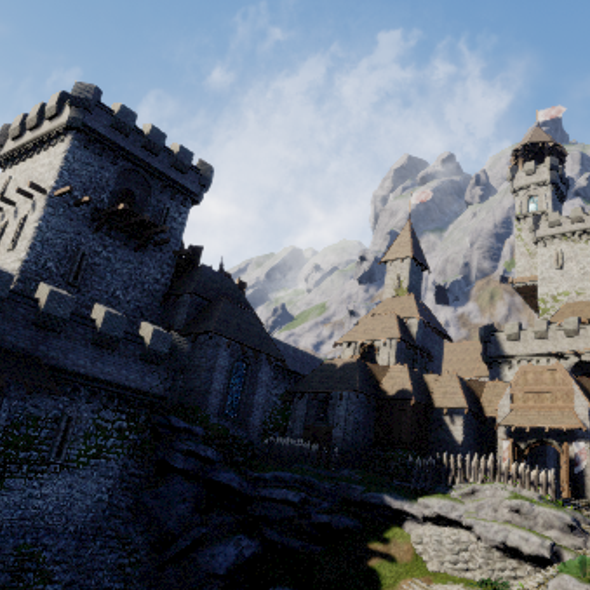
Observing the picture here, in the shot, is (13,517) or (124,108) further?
(124,108)

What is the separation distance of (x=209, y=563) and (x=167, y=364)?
1075 cm

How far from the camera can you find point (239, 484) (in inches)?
1316

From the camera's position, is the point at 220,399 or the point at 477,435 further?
the point at 477,435

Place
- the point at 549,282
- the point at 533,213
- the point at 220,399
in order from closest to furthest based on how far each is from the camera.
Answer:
the point at 220,399
the point at 549,282
the point at 533,213

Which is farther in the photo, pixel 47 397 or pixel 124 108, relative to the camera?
pixel 124 108

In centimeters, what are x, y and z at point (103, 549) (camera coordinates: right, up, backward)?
(-922, -1243, -2954)

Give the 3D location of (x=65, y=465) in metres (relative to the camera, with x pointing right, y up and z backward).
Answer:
(-10.86, -8.10, -28.81)

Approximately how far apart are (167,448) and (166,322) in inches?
404

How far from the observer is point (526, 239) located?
6815 cm

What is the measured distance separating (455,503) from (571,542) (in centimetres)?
639

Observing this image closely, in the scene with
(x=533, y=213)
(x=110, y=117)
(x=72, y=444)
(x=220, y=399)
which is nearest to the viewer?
(x=72, y=444)

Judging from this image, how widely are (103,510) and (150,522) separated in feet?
8.74

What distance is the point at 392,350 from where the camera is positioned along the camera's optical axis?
159 feet

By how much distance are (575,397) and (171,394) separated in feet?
87.7

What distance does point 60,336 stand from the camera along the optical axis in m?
28.8

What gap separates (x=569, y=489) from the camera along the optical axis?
117ft

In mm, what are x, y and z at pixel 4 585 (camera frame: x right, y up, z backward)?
(-12100, -12208, -25921)

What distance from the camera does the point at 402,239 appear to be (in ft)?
199

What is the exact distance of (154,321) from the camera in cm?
4001

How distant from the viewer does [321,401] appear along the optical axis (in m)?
44.2

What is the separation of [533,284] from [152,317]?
153 ft

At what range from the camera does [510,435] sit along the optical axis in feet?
129
